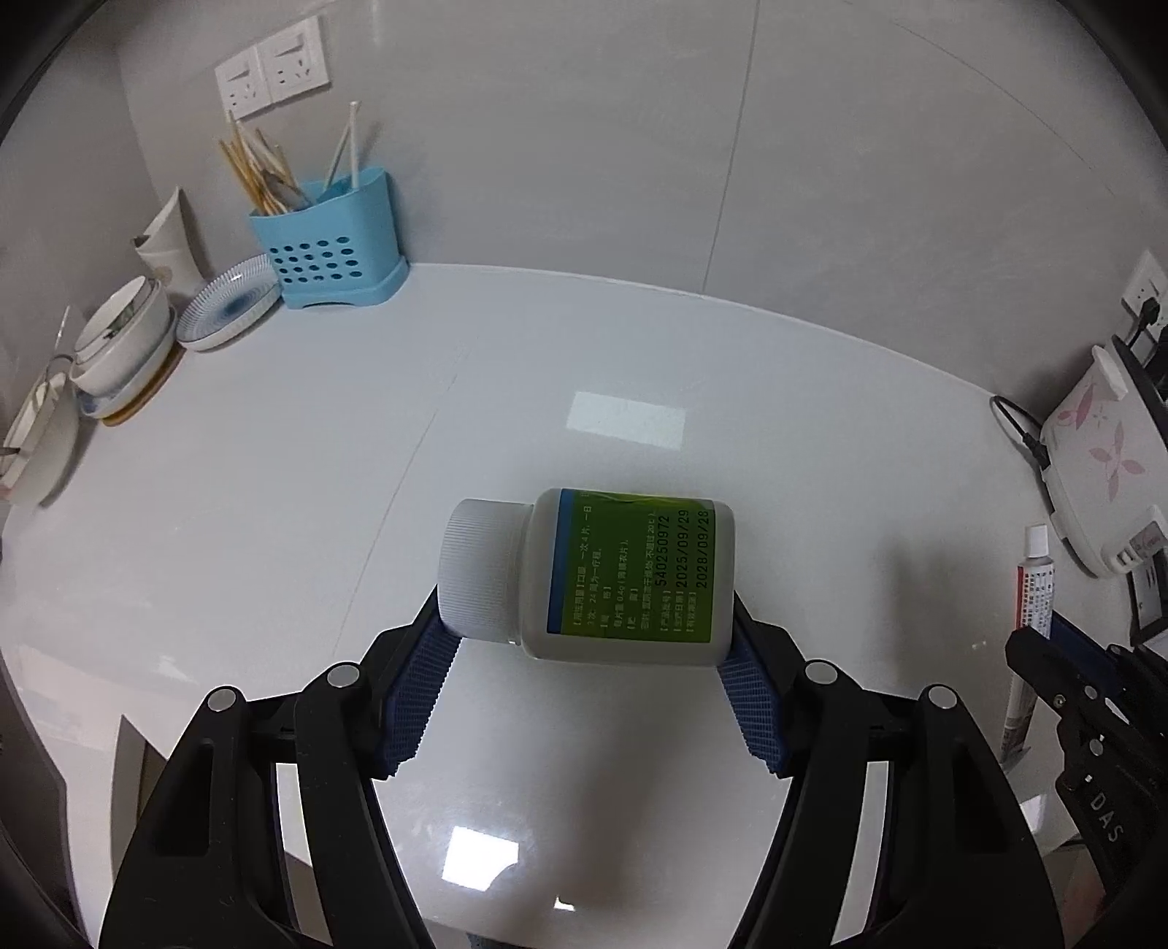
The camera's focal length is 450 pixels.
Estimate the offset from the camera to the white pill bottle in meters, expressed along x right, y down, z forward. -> [-0.001, 0.020, 0.096]
